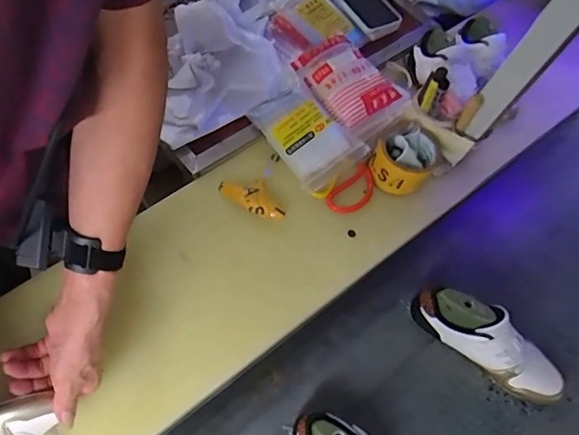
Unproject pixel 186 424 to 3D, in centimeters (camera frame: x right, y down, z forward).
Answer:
(-13.6, 27.4, 58.2)

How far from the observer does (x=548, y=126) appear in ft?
2.739

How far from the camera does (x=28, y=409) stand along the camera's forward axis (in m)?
0.449

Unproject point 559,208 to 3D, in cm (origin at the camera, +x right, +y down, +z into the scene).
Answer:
(43.3, -1.1, 84.7)

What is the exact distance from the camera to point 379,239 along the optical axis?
27.97 inches

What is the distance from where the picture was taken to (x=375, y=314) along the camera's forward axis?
2.342ft

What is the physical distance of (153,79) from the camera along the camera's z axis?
1.239 feet

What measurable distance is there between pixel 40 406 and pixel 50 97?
34.7 centimetres

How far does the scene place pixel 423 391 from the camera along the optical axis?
2.203 feet

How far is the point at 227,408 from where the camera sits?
59.7 cm

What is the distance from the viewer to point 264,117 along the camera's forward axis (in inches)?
28.39

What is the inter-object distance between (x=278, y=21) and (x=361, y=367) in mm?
590

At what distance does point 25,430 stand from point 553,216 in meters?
0.841

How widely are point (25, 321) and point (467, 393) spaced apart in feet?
1.990

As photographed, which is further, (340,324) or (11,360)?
(340,324)

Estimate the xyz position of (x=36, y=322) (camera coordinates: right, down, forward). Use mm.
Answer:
(-321, 133, 538)

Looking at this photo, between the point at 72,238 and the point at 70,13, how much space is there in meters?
0.208

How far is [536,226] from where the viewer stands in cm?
85.5

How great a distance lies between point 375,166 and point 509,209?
29.8 cm

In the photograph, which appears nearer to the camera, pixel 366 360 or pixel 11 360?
pixel 11 360

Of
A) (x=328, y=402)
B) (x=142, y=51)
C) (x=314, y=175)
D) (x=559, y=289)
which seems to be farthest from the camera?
(x=559, y=289)

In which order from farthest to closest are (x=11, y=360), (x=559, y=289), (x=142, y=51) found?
1. (x=559, y=289)
2. (x=11, y=360)
3. (x=142, y=51)

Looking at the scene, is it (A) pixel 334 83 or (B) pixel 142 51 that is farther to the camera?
(A) pixel 334 83
